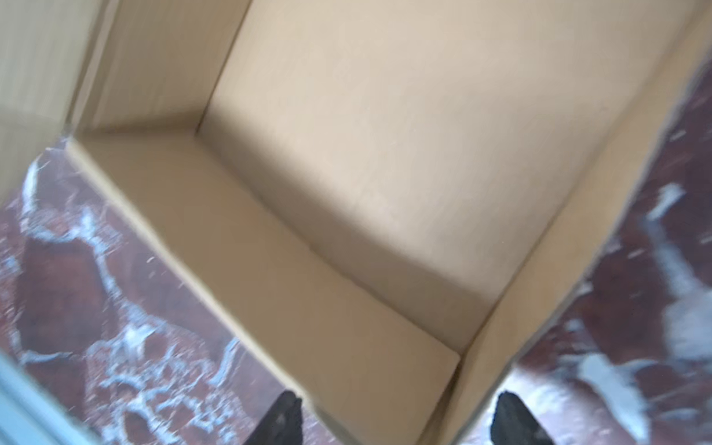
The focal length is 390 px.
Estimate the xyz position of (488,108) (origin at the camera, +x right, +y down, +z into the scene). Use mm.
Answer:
(46, -37, 128)

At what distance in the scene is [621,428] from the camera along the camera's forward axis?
12.2 cm

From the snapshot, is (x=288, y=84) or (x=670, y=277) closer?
(x=670, y=277)

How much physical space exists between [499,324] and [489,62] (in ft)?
0.267

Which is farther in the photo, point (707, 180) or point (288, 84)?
point (288, 84)

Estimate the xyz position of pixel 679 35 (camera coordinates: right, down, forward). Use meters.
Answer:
(0.095, -0.051, 0.102)

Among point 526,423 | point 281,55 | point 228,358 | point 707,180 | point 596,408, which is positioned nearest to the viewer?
point 526,423

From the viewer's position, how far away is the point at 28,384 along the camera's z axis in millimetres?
275

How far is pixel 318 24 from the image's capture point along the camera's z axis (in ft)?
0.501

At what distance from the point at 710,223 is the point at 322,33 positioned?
0.473 feet

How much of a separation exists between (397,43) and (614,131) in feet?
0.259

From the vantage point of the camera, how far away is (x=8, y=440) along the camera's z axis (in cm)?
29.0

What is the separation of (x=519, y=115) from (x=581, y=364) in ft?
0.258

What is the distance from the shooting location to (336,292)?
0.151 metres

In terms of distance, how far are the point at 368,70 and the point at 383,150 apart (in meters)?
0.029

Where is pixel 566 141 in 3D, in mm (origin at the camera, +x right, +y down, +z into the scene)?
(68, -25, 119)

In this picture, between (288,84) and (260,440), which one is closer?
(260,440)

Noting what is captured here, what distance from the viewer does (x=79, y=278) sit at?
0.241 m

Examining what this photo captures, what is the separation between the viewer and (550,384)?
130 millimetres

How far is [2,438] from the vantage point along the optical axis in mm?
294

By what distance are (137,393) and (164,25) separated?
17.7 cm

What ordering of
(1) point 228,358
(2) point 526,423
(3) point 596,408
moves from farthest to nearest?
(1) point 228,358
(3) point 596,408
(2) point 526,423

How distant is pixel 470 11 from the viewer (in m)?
0.127
